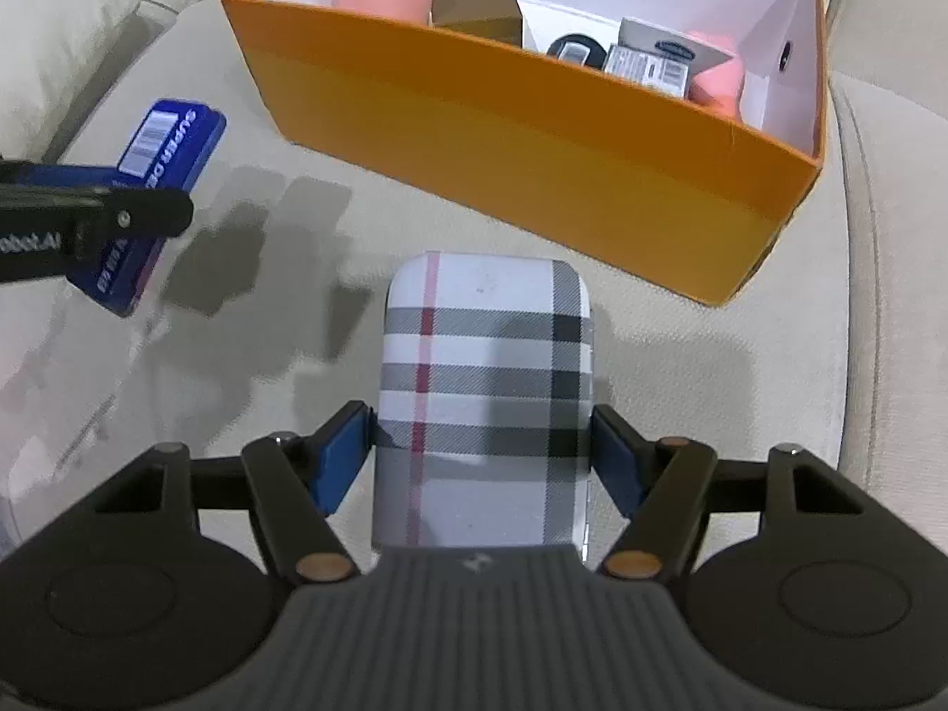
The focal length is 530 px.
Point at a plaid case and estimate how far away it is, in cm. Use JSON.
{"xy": [483, 452], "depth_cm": 12.2}
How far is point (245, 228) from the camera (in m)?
0.293
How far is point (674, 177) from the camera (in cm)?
18.2
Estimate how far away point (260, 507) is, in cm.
6.9
